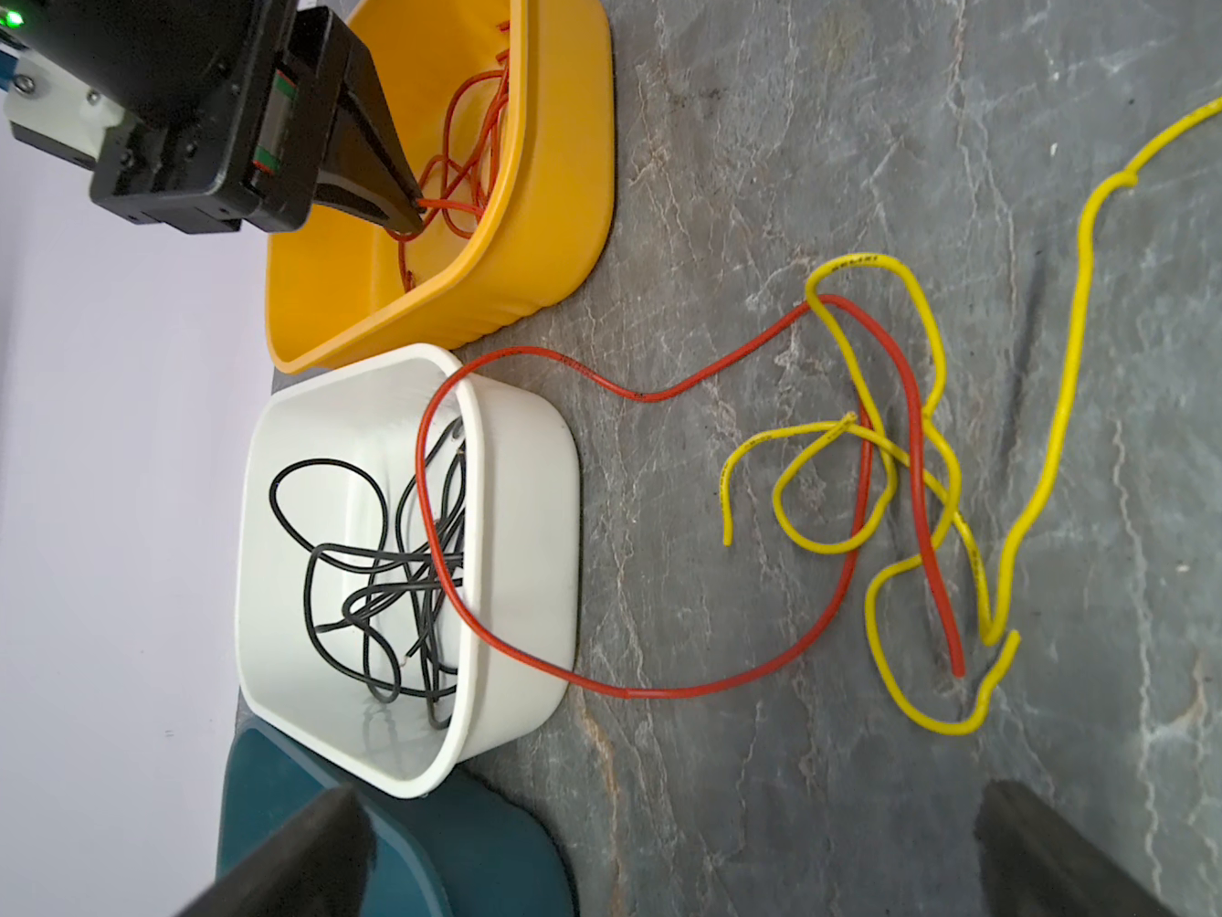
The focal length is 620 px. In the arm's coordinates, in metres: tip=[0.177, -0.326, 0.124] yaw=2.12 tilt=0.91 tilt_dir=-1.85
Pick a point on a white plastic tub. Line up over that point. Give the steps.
White plastic tub: at (522, 502)
Where the gripper would land: (909, 710)
Error right in the image ≈ -0.126 m
Error up in the image ≈ 0.063 m
Image right, in the arm's axes = (cos(yaw), sin(yaw)) = (cos(2.12), sin(2.12)) = (-0.522, 0.853)
Image up, in the arm's axes = (-sin(yaw), cos(yaw)) = (-0.853, -0.522)
Move = error right · image right + error up · image up = -0.126 · (-0.522, 0.853) + 0.063 · (-0.853, -0.522) = (0.012, -0.140) m
New position = tip + move = (0.177, -0.326) + (0.012, -0.140) = (0.189, -0.466) m
Length of the move = √(0.012² + (-0.140)²) = 0.141 m
Already lined up (within 0.02 m)? 0.141 ≥ 0.02, so no
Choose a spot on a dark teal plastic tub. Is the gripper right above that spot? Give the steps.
Dark teal plastic tub: at (484, 883)
Where the gripper would land: (909, 710)
Error right in the image ≈ -0.142 m
Error up in the image ≈ -0.068 m
Image right, in the arm's axes = (cos(yaw), sin(yaw)) = (cos(2.12), sin(2.12)) = (-0.522, 0.853)
Image up, in the arm's axes = (-sin(yaw), cos(yaw)) = (-0.853, -0.522)
Move = error right · image right + error up · image up = -0.142 · (-0.522, 0.853) + (-0.068) · (-0.853, -0.522) = (0.132, -0.086) m
New position = tip + move = (0.177, -0.326) + (0.132, -0.086) = (0.309, -0.412) m
Length of the move = √(0.132² + (-0.086)²) = 0.158 m
Lined up (within 0.02 m)? 0.158 ≥ 0.02, so no
